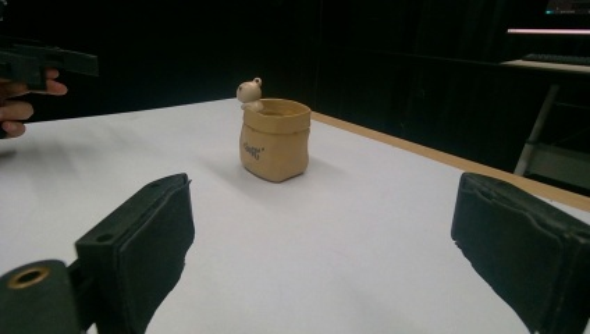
1. What's the depth of the pot at 276,139 in this frame (feet)?
approx. 1.0 feet
2. Checking: how far is the point at 471,121 from my camera right now (feet)?
approx. 5.4 feet
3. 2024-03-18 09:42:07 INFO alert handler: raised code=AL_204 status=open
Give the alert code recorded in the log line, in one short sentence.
The recorded alert code is AL_204.
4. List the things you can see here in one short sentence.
There is a tan sack-shaped container with a small animal figure on its rim, a white table, two dark gripper jaws, and part of a hand beside a dark object.
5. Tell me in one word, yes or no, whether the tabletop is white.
Yes
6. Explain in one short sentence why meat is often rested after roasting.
Resting lets the juices settle back into the meat so that fewer run out when it is carved.
7. i need the depth for the point at 444,35
Use feet.
approx. 4.9 feet
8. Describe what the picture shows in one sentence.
A tan, sack-shaped container with a small animal figure on its rim stands on a white table between two dark gripper jaws, with a hand visible at the left edge.
